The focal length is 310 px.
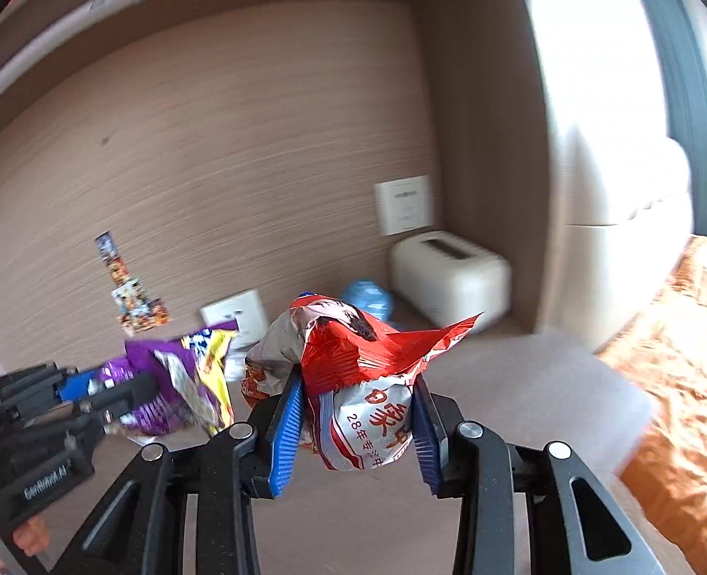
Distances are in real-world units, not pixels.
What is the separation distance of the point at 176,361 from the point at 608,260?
692mm

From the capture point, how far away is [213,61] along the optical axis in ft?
0.933

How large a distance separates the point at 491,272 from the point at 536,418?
0.623ft

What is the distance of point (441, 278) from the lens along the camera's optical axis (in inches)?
14.73

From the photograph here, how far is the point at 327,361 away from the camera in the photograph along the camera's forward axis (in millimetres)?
107

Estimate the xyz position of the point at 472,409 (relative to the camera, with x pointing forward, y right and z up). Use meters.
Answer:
(0.287, 0.127, -0.129)

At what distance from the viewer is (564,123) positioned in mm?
238

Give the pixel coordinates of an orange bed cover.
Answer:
(693,371)

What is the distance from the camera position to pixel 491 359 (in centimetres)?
34.4

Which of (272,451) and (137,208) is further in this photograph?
(137,208)

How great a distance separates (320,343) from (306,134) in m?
0.353

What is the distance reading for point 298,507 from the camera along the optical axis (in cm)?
22.0

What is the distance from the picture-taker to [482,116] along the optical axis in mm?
327

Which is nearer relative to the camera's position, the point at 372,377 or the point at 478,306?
the point at 372,377

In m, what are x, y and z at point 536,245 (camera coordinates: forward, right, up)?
(0.324, 0.224, 0.054)

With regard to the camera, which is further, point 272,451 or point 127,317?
point 127,317

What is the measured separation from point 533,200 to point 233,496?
38.1cm

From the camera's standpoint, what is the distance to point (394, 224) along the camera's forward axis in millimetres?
474
